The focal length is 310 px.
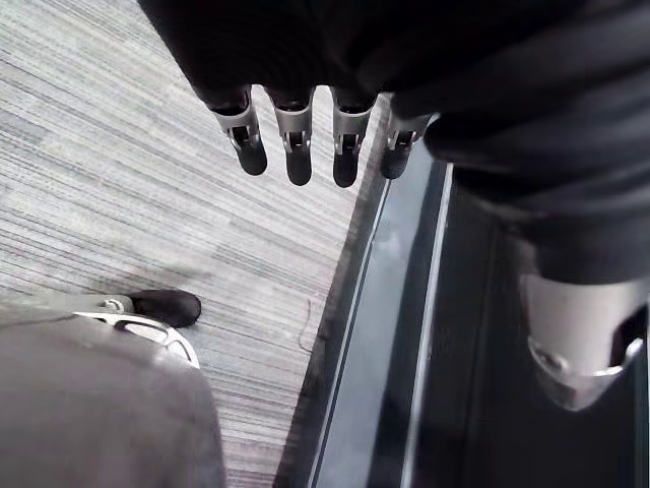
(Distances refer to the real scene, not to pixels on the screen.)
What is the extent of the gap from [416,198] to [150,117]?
551 millimetres

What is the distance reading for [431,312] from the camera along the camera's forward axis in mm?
655

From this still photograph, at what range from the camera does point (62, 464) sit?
9.1 centimetres

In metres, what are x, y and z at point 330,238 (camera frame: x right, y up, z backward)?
(-0.010, 0.035, -0.723)

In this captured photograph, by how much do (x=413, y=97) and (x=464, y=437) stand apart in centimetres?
75.6

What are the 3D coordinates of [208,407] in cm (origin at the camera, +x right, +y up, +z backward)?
(-7.1, -8.6, -17.4)

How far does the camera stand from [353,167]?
0.170m

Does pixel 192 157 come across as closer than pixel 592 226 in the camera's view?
No

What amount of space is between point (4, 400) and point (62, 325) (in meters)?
0.067

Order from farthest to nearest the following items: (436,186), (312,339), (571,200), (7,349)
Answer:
(436,186), (312,339), (7,349), (571,200)

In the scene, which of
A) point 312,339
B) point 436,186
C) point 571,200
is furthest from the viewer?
point 436,186

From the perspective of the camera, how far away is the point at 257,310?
615 millimetres

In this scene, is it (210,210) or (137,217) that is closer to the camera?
(137,217)

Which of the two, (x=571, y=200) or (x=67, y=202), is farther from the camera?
(x=67, y=202)

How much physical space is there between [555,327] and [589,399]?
3.2 cm

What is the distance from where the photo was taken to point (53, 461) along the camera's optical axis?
0.296 feet

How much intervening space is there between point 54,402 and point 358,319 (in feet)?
1.612

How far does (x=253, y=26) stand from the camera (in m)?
0.066

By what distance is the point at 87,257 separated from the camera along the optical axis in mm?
501

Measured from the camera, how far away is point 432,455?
60.2 centimetres

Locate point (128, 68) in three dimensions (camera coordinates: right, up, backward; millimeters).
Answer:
(-380, 339, -569)

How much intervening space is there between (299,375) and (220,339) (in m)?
0.177

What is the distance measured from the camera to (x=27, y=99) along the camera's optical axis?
0.492 metres
